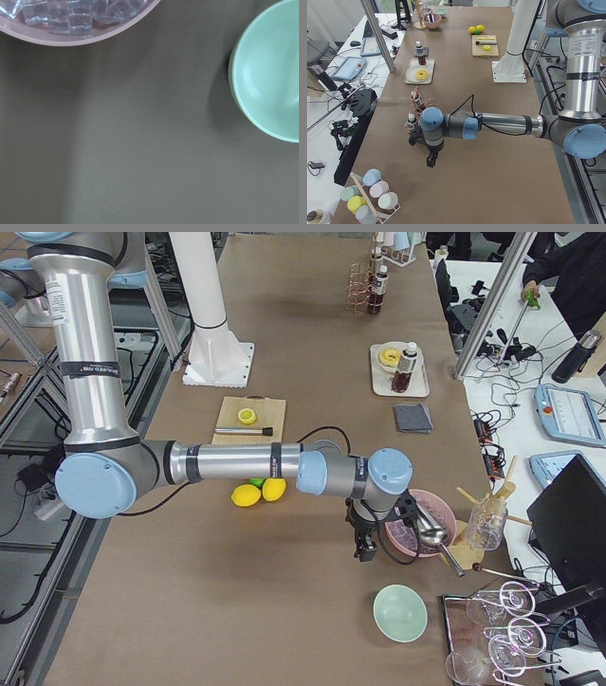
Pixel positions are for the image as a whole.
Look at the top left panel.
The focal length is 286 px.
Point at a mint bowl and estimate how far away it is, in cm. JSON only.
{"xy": [279, 72], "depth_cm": 31.0}
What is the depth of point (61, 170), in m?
0.329
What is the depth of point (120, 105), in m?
0.321
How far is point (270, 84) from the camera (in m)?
0.311
